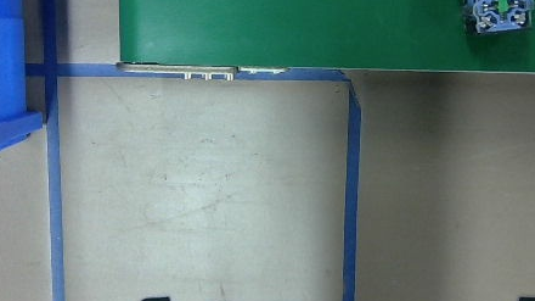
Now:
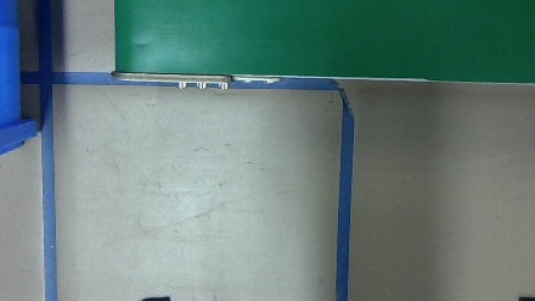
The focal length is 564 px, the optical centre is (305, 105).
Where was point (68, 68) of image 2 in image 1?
[73, 60]
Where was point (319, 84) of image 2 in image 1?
[325, 75]
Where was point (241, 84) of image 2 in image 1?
[247, 75]
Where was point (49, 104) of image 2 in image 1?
[54, 96]
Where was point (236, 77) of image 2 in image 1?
[242, 68]
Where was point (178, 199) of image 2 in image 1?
[184, 191]
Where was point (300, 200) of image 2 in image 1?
[307, 191]
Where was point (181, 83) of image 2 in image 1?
[186, 74]
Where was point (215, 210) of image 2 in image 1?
[222, 201]
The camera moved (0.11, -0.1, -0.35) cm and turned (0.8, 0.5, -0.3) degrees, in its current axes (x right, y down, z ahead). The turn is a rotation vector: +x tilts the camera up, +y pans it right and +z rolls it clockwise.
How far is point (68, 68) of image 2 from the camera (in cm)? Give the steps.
Match in image 1: (73, 60)
Lens distortion: small
With the camera's turn undone = (73, 60) rotated by (-0.8, -0.5, 0.3) degrees = (68, 67)
Parallax in y = 67 - 68 = -1 px, too small to triangulate
Depth ≈ 44.6 cm
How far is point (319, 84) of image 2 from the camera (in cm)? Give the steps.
Match in image 1: (325, 75)
Lens distortion: small
With the camera's turn undone = (325, 75) rotated by (-0.8, -0.5, 0.3) degrees = (320, 83)
Parallax in x = 320 - 319 = 1 px, too small to triangulate
Depth ≈ 45.0 cm
